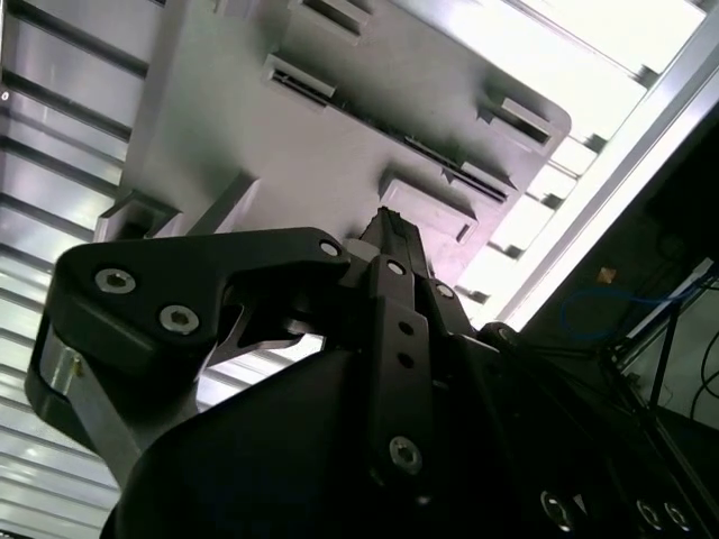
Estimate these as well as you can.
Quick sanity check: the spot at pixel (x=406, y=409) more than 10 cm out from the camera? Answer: Nope.
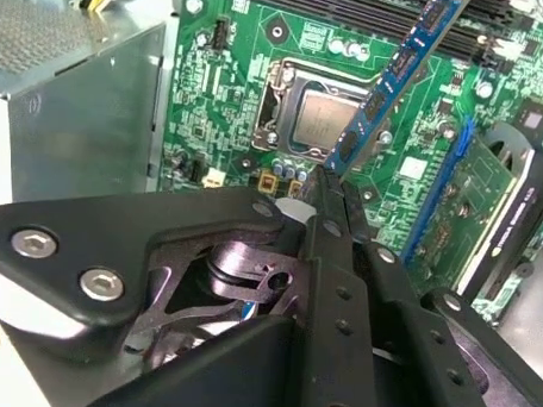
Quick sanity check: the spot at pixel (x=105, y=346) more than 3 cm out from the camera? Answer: Yep.
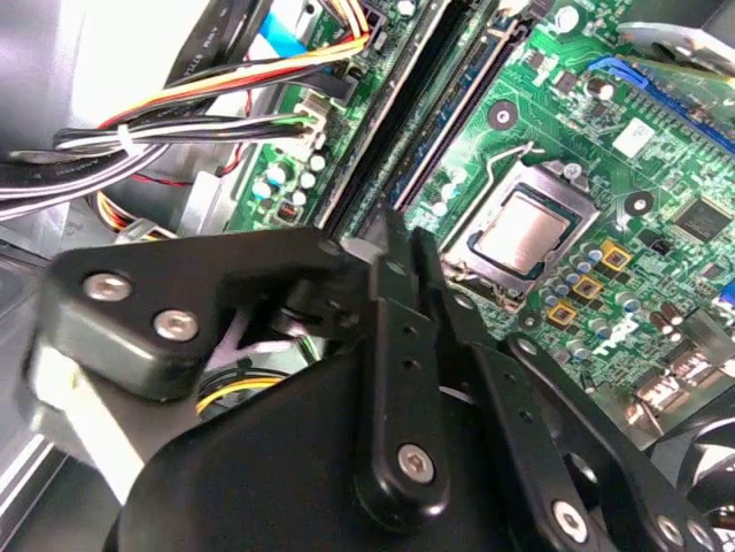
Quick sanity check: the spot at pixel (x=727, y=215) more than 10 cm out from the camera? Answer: Yep.
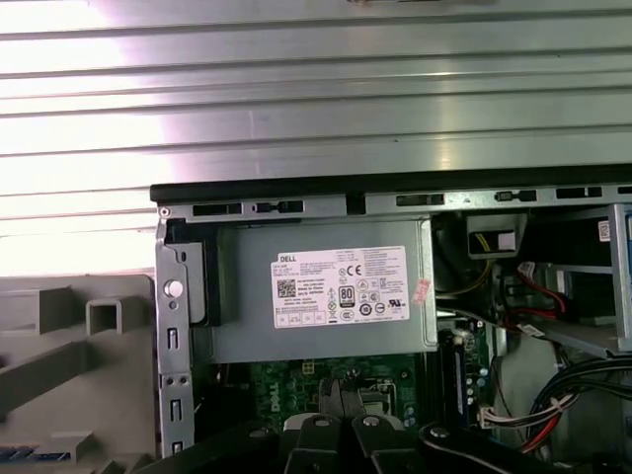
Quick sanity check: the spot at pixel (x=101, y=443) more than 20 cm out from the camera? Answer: Yep.
